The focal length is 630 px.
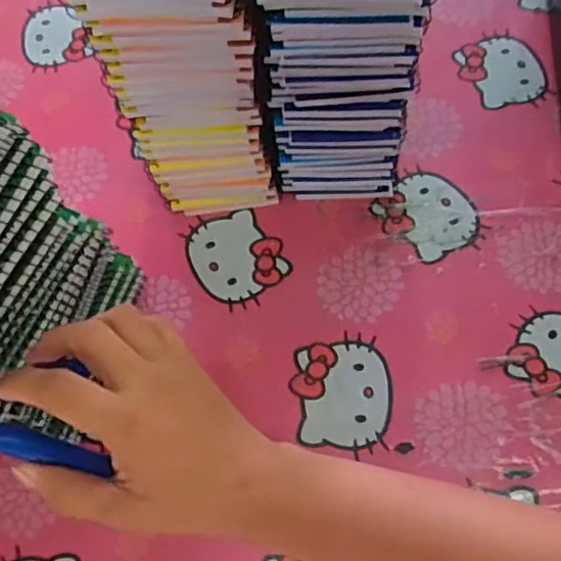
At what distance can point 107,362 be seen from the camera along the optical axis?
0.964 ft

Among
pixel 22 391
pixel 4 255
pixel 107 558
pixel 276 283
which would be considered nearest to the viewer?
pixel 22 391

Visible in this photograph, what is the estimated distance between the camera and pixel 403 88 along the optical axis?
0.413 m

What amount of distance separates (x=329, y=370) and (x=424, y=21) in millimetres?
258

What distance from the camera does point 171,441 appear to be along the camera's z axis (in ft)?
0.939

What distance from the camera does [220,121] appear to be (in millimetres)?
452

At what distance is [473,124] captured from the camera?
0.547 m

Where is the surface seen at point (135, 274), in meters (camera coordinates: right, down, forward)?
(-0.107, -0.005, 0.474)

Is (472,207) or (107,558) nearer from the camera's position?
(107,558)

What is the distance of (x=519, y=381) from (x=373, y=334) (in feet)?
0.374

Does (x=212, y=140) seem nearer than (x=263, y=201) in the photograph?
Yes

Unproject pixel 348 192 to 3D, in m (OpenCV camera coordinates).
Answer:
(0.059, -0.076, 0.538)

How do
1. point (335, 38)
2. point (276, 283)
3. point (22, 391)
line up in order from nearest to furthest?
point (22, 391)
point (335, 38)
point (276, 283)

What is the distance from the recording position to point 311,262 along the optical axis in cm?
51.7

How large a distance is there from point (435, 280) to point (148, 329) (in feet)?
0.877

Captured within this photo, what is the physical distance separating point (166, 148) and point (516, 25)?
361mm

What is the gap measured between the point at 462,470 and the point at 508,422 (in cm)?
4.9

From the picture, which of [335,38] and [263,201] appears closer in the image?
[335,38]

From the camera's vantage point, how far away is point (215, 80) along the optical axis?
1.306 ft

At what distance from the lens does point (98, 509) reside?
0.292 m

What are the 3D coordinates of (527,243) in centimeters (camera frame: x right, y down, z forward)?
(20.2, -3.0, 50.6)

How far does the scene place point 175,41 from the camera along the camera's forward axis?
36.1 centimetres

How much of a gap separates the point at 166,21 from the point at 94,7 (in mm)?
39
